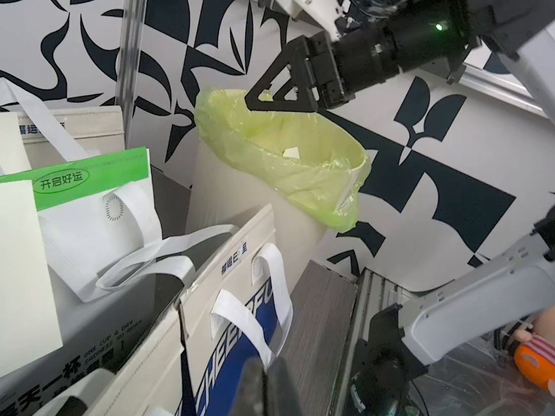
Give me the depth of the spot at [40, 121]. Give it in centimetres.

It's roughly 35.1 centimetres from the lens.

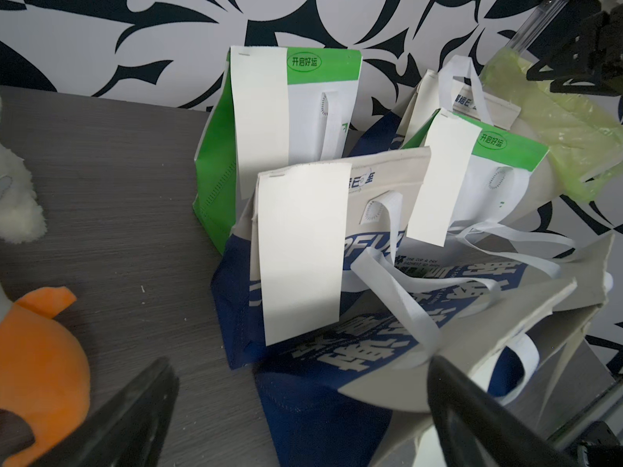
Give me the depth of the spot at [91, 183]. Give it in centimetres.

It's roughly 37.1 centimetres from the lens.

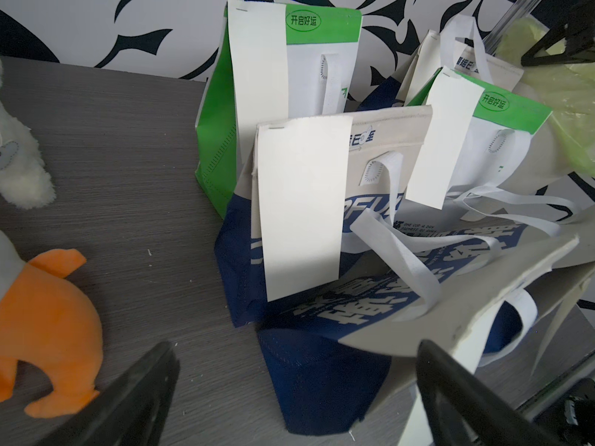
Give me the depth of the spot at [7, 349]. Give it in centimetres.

It's roughly 21.0 centimetres from the lens.

